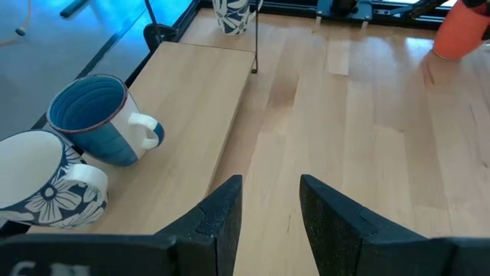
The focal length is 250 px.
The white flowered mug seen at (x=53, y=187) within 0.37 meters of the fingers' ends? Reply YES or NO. YES.
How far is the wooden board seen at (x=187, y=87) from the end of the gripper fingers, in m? Approximately 0.355 meters.
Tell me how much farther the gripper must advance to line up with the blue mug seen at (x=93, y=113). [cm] 21.0 centimeters more.
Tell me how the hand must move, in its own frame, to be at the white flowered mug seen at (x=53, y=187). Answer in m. It's 0.187 meters left, 0.061 meters down and 0.099 meters forward in the gripper's frame.
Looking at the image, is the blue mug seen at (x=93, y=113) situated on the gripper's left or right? Left for the blue mug seen at (x=93, y=113).
